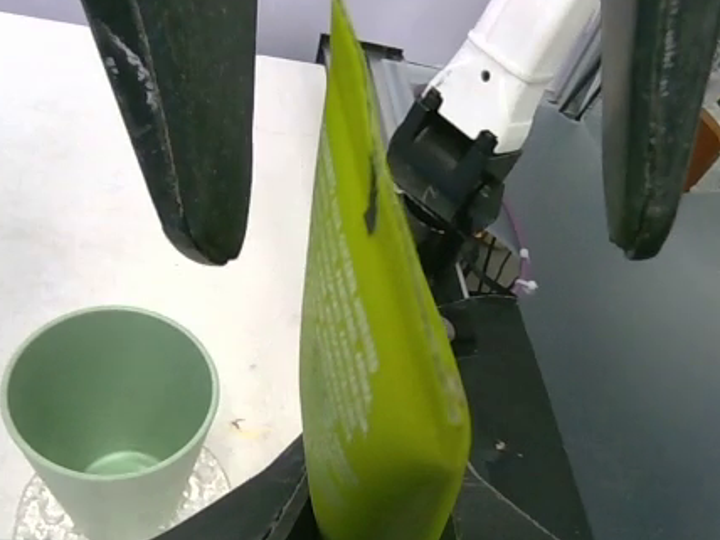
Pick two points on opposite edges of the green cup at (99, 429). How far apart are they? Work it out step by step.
True span ≈ 8.6 cm
Edges: (39, 473), (205, 353)
Span in the image = √((205 - 39)² + (473 - 353)²) = 205 px
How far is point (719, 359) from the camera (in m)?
0.63
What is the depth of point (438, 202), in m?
0.47
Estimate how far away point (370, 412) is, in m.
0.07
